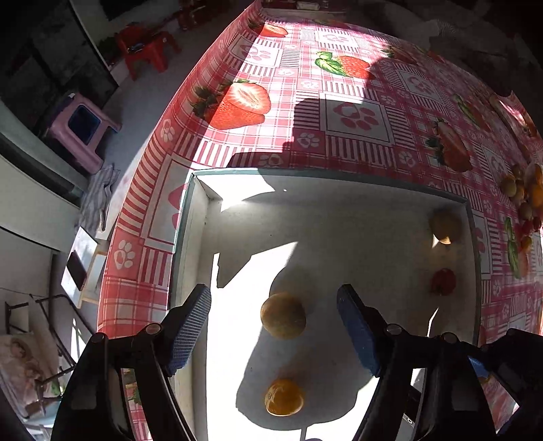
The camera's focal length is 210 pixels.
Which object, the white shallow box at (x=204, y=217) or the yellow-green fruit at (x=282, y=315), has more distance to the camera?
white shallow box
Is point (x=423, y=326) more in the foreground than the orange fruit at (x=284, y=397)? Answer yes or no.
No.
Tell me how far into the scene the red tomato at (x=443, y=282) sits, measured from the camera. Give it in meters. Just the number.
0.112
For this image, is the camera closer to point (x=196, y=323) or not, when compared with the yellow fruit at (x=445, y=226)? Answer yes or no.
Yes.
Along the viewing direction, how far away is point (x=145, y=101) (meters)? Just the number.
1.045
